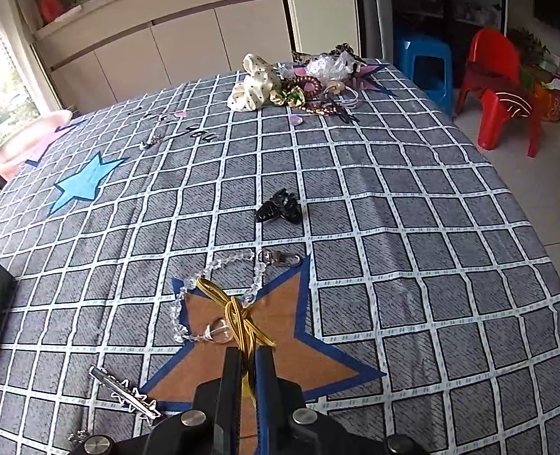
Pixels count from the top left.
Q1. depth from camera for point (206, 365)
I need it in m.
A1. The depth is 0.182 metres.

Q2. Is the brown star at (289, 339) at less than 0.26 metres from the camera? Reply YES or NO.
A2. YES

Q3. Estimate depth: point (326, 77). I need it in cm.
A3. Approximately 42.0 centimetres.

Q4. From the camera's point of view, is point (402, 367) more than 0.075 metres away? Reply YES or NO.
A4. YES

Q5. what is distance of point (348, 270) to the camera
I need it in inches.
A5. Its depth is about 8.7 inches.

